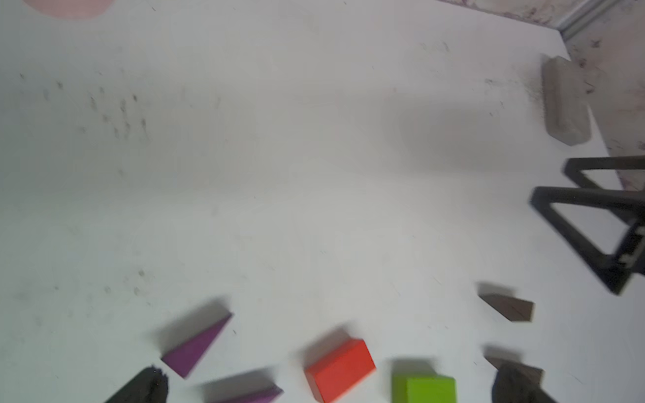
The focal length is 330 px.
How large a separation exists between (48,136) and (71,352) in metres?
0.18

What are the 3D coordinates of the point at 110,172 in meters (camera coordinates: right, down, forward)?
(-0.199, -0.025, 0.316)

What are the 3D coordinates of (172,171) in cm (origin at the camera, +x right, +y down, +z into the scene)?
(-15.0, -2.9, 33.6)

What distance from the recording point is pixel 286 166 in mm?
382

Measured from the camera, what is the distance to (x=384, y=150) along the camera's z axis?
1.444 ft

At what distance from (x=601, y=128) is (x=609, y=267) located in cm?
68.7

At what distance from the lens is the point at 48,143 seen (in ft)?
1.00

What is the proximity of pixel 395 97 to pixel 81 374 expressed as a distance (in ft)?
1.48

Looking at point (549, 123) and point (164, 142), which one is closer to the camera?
point (164, 142)

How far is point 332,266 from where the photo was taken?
14.46 inches

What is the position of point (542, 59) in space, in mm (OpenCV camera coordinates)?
(448, -271, 659)

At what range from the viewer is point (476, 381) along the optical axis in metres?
0.39

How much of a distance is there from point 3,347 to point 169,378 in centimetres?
12.0

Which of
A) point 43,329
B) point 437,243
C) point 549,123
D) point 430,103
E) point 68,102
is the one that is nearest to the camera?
point 43,329

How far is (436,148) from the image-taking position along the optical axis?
0.47 metres

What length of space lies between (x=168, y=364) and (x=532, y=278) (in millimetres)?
468

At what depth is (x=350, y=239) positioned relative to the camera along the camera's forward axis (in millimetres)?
383

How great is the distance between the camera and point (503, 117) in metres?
0.56

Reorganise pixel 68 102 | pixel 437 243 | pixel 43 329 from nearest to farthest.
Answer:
1. pixel 43 329
2. pixel 68 102
3. pixel 437 243

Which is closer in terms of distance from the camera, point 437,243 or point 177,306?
point 177,306

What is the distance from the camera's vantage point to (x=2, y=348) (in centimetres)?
25.7

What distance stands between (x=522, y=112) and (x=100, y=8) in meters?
0.63

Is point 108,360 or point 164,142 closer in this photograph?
point 108,360
